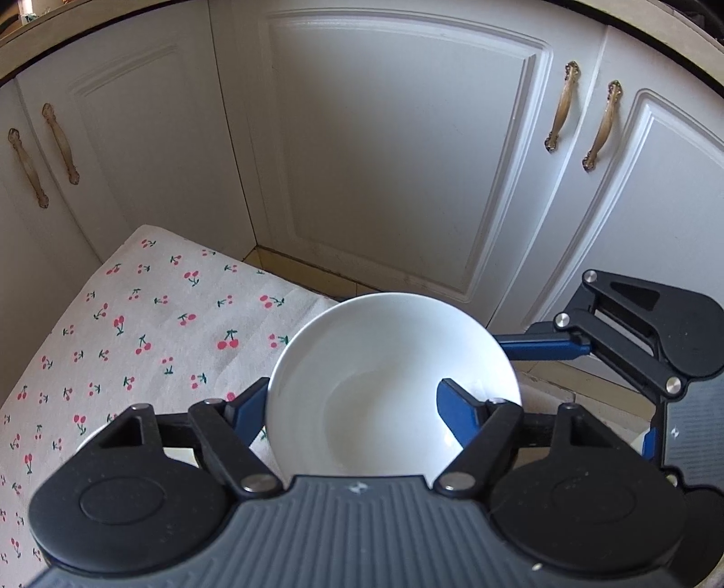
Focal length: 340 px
dist the surface at <597, 388> to the surface at <186, 511> = 0.935 meters.
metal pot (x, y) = Not in frame.
farthest of the white bowl seen at <385, 394> and the surface at <309, 436> = The white bowl seen at <385, 394>.
